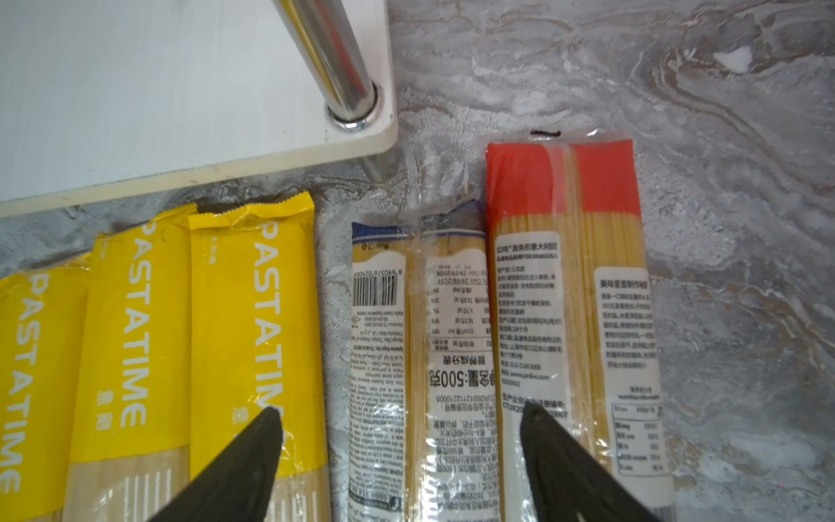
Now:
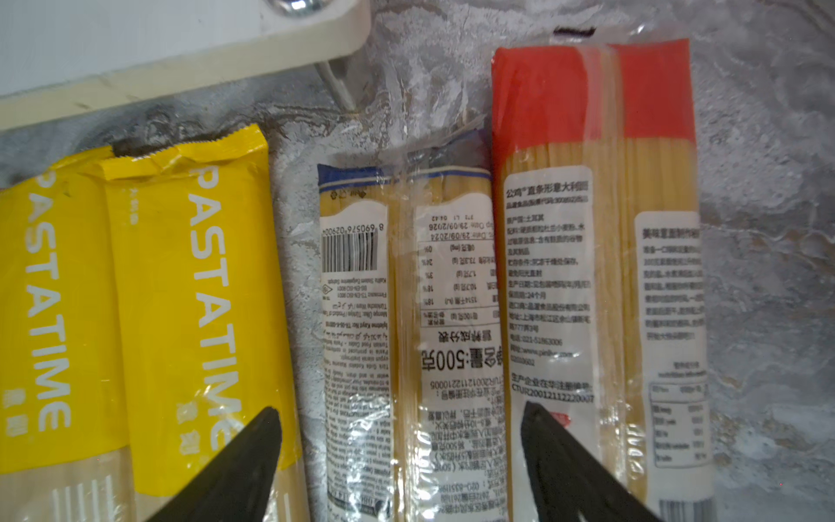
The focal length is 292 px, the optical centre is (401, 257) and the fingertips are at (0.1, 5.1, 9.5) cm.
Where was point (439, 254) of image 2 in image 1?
[444, 294]
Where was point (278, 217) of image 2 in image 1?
[318, 261]
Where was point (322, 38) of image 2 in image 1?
[365, 145]
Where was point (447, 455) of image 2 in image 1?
[449, 458]
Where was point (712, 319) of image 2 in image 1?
[671, 356]
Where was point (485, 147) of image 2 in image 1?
[480, 214]
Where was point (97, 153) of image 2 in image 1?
[186, 209]
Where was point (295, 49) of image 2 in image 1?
[346, 151]
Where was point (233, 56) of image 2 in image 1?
[303, 153]
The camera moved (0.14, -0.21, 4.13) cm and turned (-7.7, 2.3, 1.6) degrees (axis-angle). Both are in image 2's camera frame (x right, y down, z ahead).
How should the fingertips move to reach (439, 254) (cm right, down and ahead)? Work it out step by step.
Same point in image 1: (444, 294)
Lens distortion: small
With the camera's turn undone = (444, 294) rotated by (7.7, -2.3, -1.6) degrees = (432, 253)
Disparity in x = 432 − 439 = -7 px, too small to triangulate
Depth ≈ 13.0 cm
Right of the camera = (x − centre x) × depth ÷ focal length = (439 − 401) × 13.0 ÷ 292 = 1.7 cm
Down from the camera = (y − centre y) × depth ÷ focal length = (254 − 257) × 13.0 ÷ 292 = -0.1 cm
Offset = (right, down, depth) − fingertips = (1.7, -0.1, 13.0) − (0.1, 5.1, 9.5) = (1.6, -5.2, 3.5) cm
Between the fingers? no
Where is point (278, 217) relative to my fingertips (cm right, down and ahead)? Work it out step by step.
Same point in image 1: (318, 261)
Lens distortion: small
With the camera's turn undone = (318, 261) rotated by (7.7, -2.3, -1.6) degrees = (304, 224)
Disparity in x = 304 − 278 = 26 px
Pixels from centre = 304 − 401 = -97 px
Depth = (focal length × move right − pixels from centre × move ahead) ÷ disparity = (292 × 0.14 − (-97) × 4.13) ÷ 26 = (40.88 − (-400.61)) ÷ 26 = 441.49 ÷ 26 = 17.0 cm
Right of the camera = (x − centre x) × depth ÷ focal length = (278 − 401) × 17.0 ÷ 292 = -7.2 cm
Down from the camera = (y − centre y) × depth ÷ focal length = (217 − 257) × 17.0 ÷ 292 = -2.3 cm
Offset = (right, down, depth) − fingertips = (-7.2, -2.3, 17.0) − (0.1, 5.1, 9.5) = (-7.3, -7.4, 7.5) cm
Between the fingers? no
